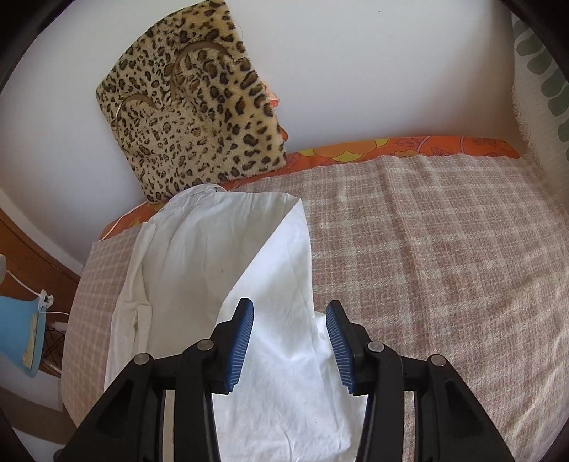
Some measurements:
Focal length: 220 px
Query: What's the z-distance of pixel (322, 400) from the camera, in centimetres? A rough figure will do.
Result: Looks like 14 cm.
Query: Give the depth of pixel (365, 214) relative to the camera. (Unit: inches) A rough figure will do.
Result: The camera is 10 in from pixel (365, 214).
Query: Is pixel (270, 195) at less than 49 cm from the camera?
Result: yes
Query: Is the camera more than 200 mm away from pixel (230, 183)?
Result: yes
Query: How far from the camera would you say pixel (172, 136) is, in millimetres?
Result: About 337 mm from the camera.
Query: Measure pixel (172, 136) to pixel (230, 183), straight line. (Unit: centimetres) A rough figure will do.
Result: Roughly 16 cm.
